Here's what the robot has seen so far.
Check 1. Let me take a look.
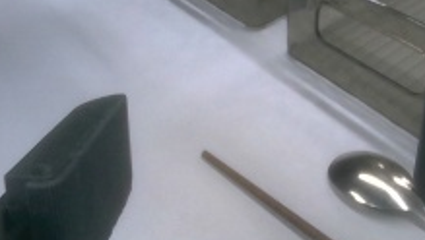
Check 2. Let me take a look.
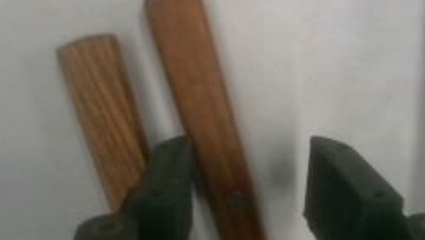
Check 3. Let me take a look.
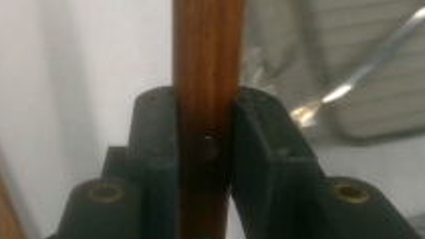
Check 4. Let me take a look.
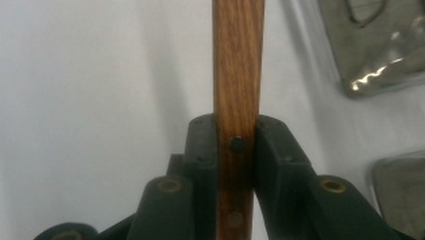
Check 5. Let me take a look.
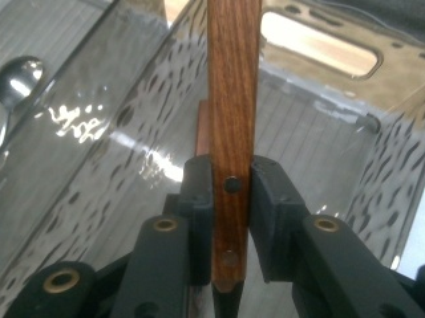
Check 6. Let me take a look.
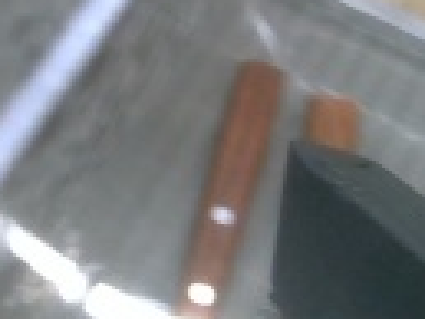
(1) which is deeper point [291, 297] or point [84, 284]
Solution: point [84, 284]
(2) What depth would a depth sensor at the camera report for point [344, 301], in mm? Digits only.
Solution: 91
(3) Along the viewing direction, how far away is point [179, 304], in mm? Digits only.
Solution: 238
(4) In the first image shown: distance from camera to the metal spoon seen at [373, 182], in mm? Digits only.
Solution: 234
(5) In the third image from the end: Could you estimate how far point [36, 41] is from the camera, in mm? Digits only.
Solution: 180
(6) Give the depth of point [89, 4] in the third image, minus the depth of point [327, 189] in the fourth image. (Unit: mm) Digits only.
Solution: 143
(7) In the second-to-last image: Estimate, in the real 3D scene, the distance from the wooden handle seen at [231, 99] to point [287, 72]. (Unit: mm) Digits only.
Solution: 179
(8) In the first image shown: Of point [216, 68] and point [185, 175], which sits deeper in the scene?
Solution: point [216, 68]
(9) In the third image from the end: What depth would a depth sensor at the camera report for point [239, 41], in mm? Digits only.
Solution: 78
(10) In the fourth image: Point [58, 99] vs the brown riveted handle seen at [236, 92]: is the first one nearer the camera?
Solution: nope
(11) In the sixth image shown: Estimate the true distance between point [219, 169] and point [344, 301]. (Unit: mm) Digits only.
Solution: 159
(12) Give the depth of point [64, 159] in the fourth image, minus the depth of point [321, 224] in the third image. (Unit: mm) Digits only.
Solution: 104
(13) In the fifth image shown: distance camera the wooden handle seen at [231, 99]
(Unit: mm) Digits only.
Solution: 79
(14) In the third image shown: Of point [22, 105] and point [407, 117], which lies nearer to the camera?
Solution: point [22, 105]
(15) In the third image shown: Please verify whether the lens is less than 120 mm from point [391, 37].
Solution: nope
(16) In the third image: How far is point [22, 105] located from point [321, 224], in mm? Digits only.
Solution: 166
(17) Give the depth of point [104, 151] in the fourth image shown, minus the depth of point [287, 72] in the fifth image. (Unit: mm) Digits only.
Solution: -66
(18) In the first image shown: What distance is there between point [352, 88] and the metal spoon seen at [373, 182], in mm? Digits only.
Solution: 70
